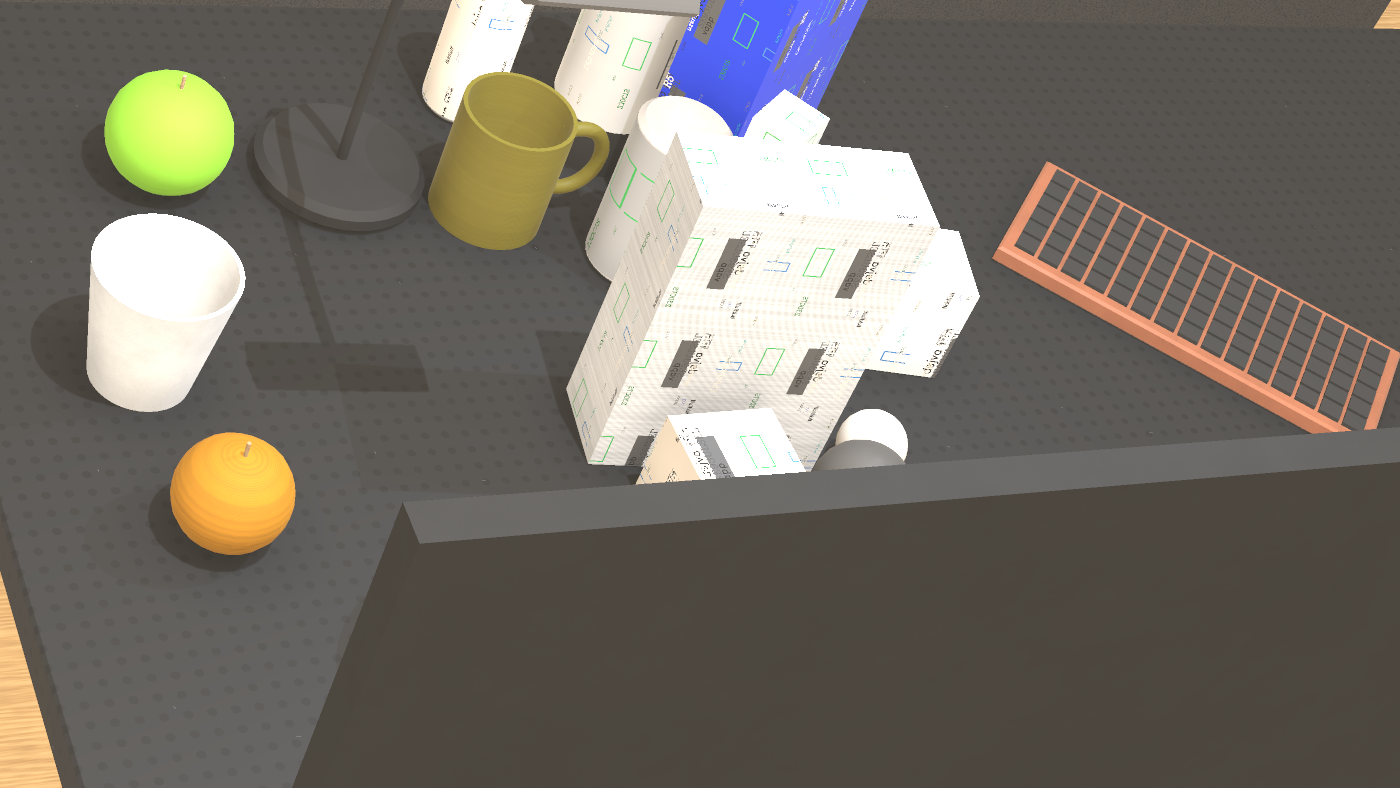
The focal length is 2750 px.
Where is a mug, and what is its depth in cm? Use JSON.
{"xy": [500, 174], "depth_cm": 177.1}
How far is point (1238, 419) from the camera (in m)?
1.956
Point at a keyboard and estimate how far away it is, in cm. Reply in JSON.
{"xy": [1197, 306], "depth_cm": 200.6}
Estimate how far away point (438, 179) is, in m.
1.810
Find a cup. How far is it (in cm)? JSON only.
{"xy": [159, 283], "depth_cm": 162.7}
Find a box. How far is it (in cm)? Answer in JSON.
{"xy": [750, 290], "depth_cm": 162.2}
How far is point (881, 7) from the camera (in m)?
2.449
